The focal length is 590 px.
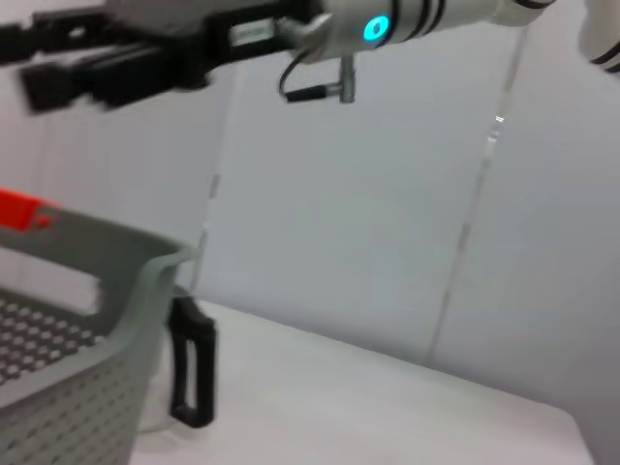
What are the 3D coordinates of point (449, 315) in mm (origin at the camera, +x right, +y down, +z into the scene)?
(218, 119, 888)

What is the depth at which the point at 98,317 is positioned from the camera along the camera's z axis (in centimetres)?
38.5

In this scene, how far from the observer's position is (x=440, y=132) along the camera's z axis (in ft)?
2.85

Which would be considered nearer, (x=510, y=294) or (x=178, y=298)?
(x=178, y=298)

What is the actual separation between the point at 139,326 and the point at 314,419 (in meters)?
0.36

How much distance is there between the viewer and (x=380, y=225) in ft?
2.95

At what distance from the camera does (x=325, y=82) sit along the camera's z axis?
2.974 feet

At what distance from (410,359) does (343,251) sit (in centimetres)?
19.4

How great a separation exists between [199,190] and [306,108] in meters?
0.21

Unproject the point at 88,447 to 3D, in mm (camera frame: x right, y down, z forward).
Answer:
(-103, 101, 285)

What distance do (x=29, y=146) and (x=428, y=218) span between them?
1.819 ft

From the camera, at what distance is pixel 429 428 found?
2.138ft

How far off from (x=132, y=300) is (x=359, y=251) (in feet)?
2.12

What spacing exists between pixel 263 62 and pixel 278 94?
5.5cm

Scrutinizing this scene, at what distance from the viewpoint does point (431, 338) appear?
89.7cm

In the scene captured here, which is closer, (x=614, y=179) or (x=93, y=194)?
(x=93, y=194)

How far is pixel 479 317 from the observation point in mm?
879

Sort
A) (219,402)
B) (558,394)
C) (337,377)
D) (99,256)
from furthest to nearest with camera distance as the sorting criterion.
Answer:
(558,394)
(337,377)
(219,402)
(99,256)

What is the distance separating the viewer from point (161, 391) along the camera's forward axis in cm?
58.9

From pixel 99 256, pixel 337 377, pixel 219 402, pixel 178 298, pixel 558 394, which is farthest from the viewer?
pixel 558 394

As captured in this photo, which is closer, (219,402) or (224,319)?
(219,402)

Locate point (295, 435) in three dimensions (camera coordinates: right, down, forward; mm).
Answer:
(-7, 191, 567)

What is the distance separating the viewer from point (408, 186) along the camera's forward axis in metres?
0.89
